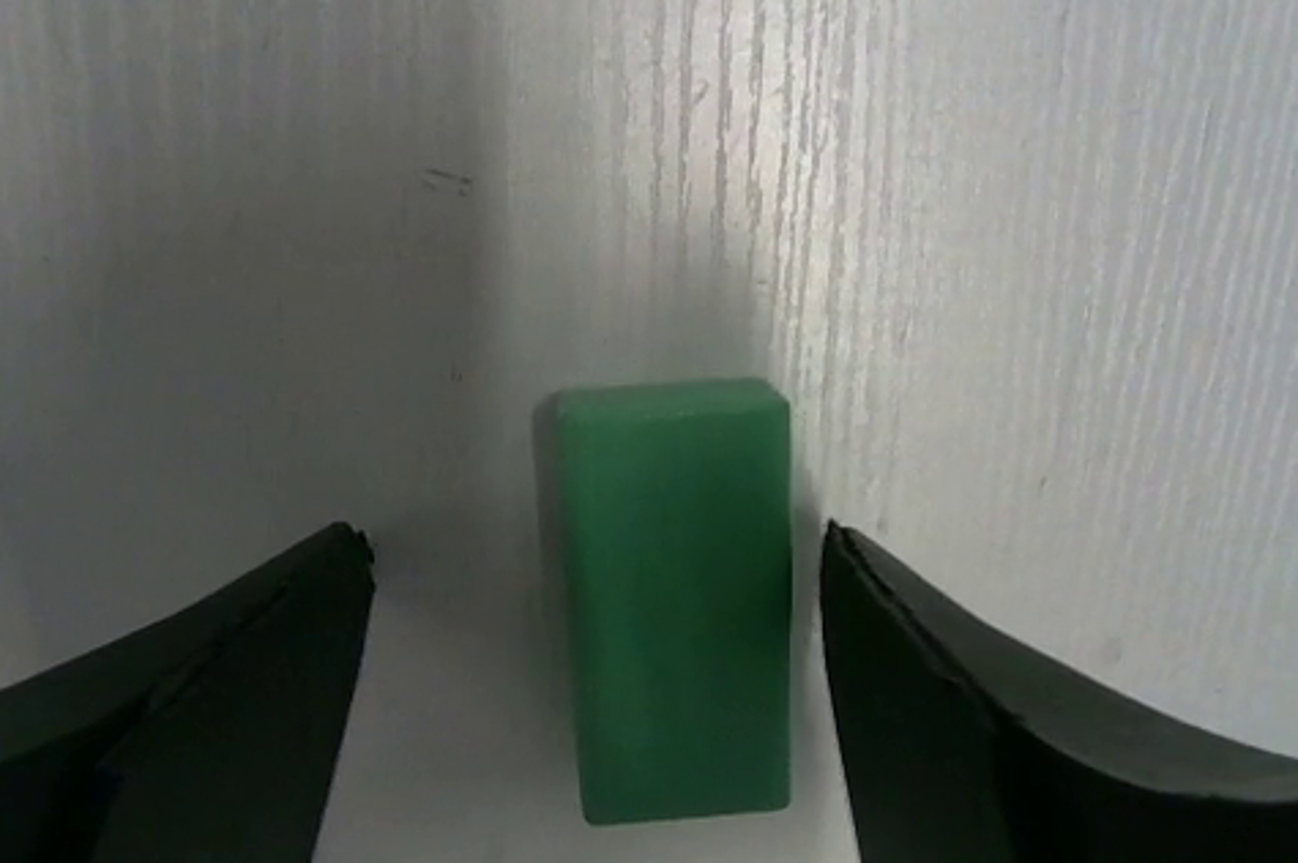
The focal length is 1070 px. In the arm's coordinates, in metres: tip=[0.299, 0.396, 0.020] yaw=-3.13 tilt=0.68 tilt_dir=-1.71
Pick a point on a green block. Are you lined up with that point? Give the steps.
Green block: at (670, 593)
Where the gripper would land if lowered straight down: (592, 550)
Error right in the image ≈ 0.009 m
Error up in the image ≈ -0.002 m
Image right, in the arm's axes = (cos(yaw), sin(yaw)) = (cos(-3.13), sin(-3.13)) = (-1.000, -0.012)
Image up, in the arm's axes = (-sin(yaw), cos(yaw)) = (0.012, -1.000)
Move = error right * image right + error up * image up = 0.009 * (-1.000, -0.012) + (-0.002) * (0.012, -1.000) = (-0.009, 0.002) m
Target = tip + move = (0.299, 0.396) + (-0.009, 0.002) = (0.290, 0.398) m
Length of the move = sqrt((-0.009)^2 + 0.002^2) = 0.009 m
Lined up (within 0.02 m)? 0.009 < 0.02, so yes
